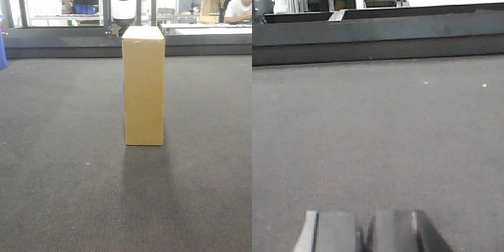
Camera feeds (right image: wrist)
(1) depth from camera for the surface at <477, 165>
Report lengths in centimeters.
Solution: 51.9 centimeters
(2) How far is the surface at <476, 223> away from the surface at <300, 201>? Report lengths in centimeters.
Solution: 17.0 centimeters
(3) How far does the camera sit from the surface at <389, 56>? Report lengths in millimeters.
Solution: 977 millimeters
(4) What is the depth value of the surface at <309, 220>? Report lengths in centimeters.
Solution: 10.5 centimeters
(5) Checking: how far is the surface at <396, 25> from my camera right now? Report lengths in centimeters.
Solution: 96.2 centimeters
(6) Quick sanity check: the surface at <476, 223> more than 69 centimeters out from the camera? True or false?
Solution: false
